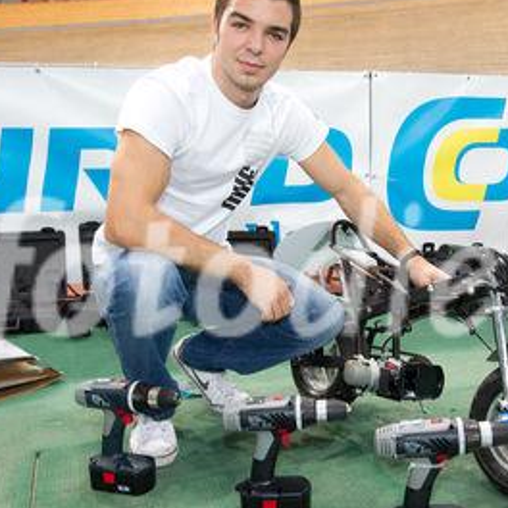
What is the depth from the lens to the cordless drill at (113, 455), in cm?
171.3
